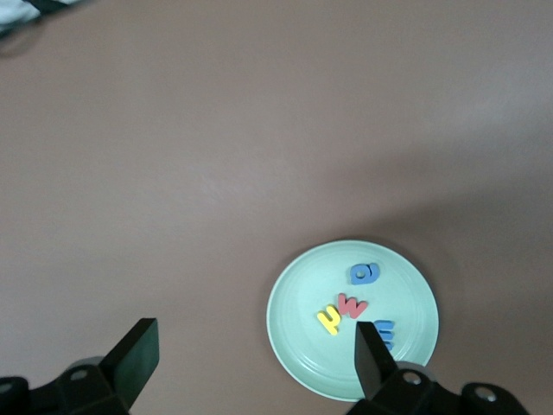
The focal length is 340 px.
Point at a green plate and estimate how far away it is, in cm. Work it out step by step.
Position in the image: (317, 358)
Endpoints: (276, 355), (423, 277)
Apparent size = sqrt((423 - 276)^2 + (355 - 277)^2) = 166 px
Physical size ≈ 19.9 cm
Depth = focal length * physical size / apparent size = 340 * 19.9 / 166 = 40.8 cm
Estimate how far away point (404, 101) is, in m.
0.386
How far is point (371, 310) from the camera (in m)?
0.411
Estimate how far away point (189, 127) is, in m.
0.424
